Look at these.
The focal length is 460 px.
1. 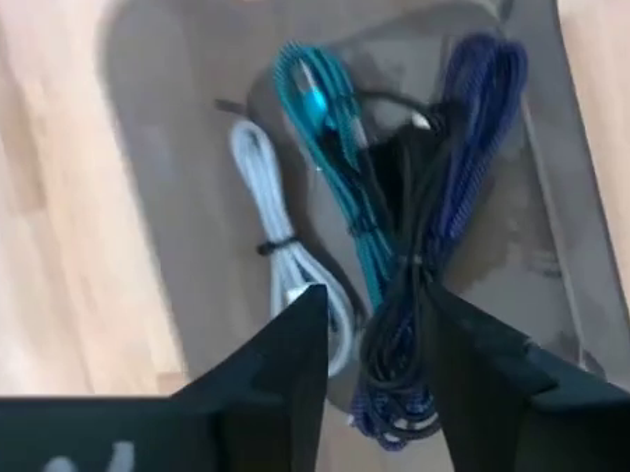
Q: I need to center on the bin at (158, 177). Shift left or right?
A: left
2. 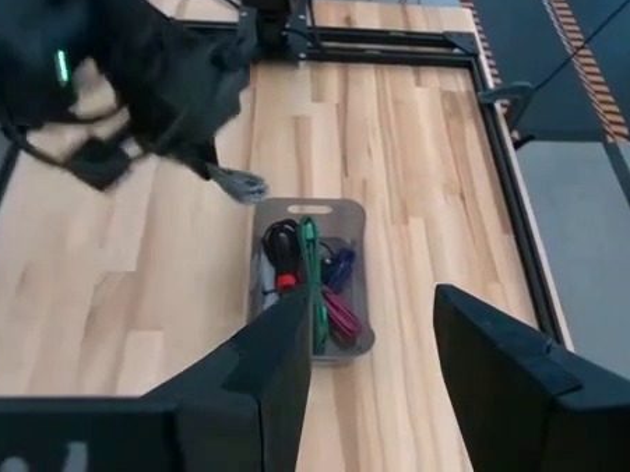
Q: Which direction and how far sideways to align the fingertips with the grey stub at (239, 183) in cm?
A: left by 9.7
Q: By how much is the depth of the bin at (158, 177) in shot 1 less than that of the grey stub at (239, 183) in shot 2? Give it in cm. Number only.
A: 16.7
